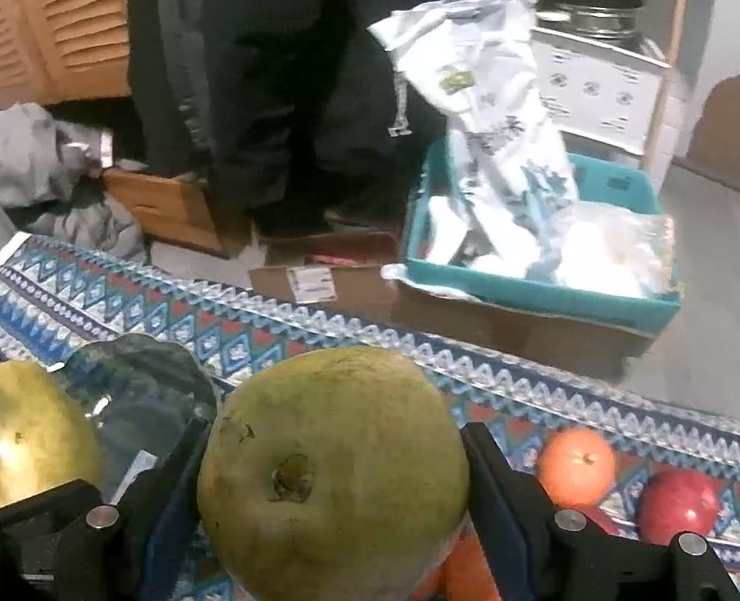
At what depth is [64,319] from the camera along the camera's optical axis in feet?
1.496

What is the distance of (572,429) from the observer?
317 millimetres

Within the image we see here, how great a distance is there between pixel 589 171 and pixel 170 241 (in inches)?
36.60

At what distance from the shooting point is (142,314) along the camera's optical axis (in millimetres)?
447

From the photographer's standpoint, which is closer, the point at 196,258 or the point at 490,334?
the point at 490,334

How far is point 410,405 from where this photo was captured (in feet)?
0.281

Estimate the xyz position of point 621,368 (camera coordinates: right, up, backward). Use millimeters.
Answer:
(511, -131, -806)

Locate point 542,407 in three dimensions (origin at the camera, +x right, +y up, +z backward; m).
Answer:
(0.149, -0.090, -0.359)

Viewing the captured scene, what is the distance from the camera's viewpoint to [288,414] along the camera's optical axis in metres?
0.081

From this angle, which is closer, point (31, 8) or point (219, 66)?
point (219, 66)

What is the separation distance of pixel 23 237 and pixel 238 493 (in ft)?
2.291

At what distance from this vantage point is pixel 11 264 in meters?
0.493

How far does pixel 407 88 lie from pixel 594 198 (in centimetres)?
35.8

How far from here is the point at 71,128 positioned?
856 millimetres

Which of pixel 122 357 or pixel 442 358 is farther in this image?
pixel 122 357

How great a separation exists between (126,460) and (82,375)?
0.114m

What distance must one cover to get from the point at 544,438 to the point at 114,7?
0.876 m

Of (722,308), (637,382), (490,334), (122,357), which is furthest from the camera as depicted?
(722,308)

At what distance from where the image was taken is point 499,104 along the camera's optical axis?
53.0 cm

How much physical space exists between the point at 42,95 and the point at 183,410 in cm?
91.4

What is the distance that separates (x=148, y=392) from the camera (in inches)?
15.76

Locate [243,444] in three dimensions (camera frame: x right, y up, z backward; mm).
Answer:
(-24, -27, -79)

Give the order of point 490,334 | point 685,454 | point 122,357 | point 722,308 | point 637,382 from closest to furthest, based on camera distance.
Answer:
1. point 685,454
2. point 122,357
3. point 490,334
4. point 637,382
5. point 722,308
